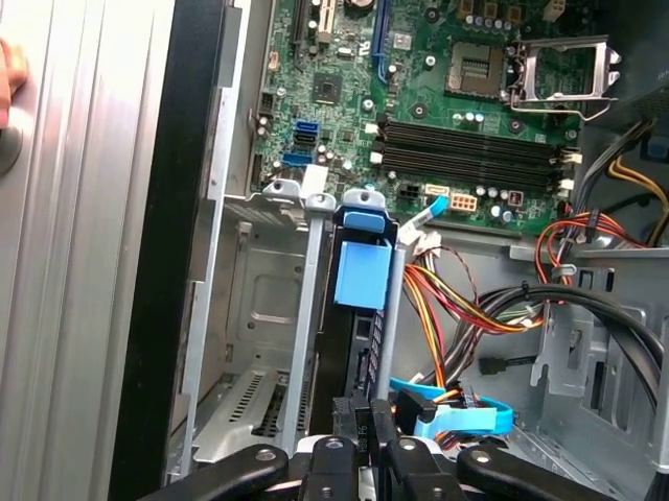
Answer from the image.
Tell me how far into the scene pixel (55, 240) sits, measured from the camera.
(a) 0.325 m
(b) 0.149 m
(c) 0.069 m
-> a
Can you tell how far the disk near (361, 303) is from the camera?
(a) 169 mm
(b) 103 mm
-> a
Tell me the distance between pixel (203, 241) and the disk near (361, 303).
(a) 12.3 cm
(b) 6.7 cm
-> b
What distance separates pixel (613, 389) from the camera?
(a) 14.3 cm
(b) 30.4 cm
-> b
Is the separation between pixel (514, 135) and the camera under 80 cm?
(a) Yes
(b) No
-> a
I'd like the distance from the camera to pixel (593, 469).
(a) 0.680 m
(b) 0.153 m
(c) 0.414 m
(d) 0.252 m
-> d
